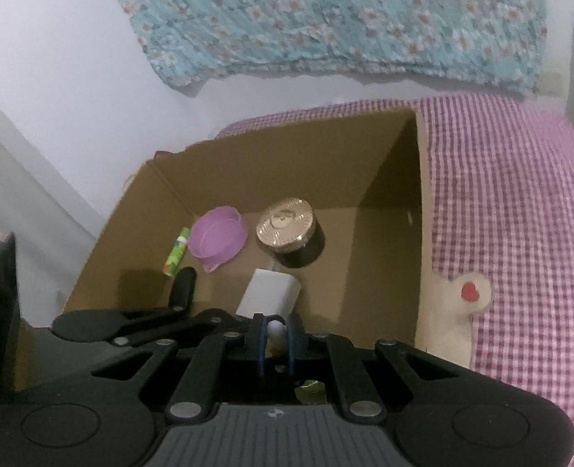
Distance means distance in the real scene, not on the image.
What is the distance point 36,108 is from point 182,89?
21.92 inches

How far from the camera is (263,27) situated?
743 millimetres

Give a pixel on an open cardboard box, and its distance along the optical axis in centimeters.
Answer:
[386,188], 27.3 centimeters

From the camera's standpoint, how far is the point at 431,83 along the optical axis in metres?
0.731

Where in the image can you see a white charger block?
[269,294]

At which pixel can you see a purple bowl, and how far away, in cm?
[219, 240], 34.3 cm

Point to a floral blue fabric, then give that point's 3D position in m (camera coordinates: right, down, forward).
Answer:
[341,19], at (0.145, -0.561, 0.659)

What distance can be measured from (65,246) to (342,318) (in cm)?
113.1

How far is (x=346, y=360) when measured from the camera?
0.078 metres

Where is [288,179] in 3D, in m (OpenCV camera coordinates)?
(0.002, -0.053, 0.301)

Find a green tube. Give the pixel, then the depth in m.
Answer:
(176,252), 0.358 m

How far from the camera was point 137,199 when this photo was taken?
318 mm

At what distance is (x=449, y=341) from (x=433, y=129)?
0.818 ft

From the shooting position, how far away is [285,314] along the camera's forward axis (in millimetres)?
249

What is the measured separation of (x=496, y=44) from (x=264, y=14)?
625 millimetres

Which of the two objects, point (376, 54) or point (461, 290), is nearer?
point (461, 290)

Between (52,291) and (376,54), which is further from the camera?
(52,291)

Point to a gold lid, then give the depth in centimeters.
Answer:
[287, 229], 26.9 centimeters

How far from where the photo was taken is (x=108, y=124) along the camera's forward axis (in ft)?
2.550

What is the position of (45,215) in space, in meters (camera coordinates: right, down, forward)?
(-0.869, -0.076, 0.866)

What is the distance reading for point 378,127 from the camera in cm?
22.3

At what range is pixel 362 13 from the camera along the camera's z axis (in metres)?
0.625

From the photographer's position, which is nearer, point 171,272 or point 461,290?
point 461,290
